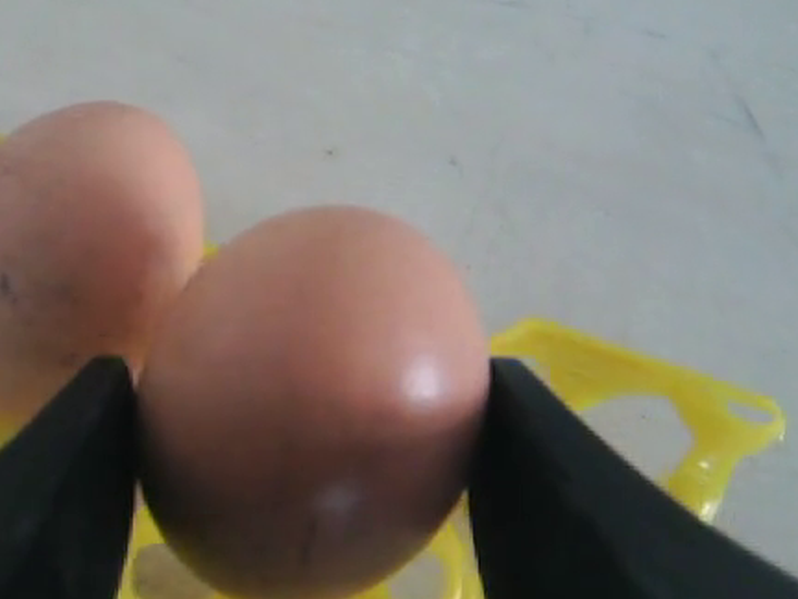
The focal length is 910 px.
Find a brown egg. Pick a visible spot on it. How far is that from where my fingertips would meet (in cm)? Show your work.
Where the fingertips would meet: at (306, 422), depth ≈ 12.0 cm
Brown egg: at (311, 392), depth ≈ 10.0 cm
Forward = object depth − fingertip depth = 10.0 − 12.0 = -2.0 cm
Right of the fingertips ≈ 0.1 cm
Down from the fingertips ≈ -0.9 cm
Straight-line distance = √(forward² + right² + down²) = √((-2.0)² + 0.1² + (-0.9)²) = 2.2 cm
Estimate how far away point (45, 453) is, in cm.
9.0
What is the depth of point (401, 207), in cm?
21.8
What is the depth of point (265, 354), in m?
0.102
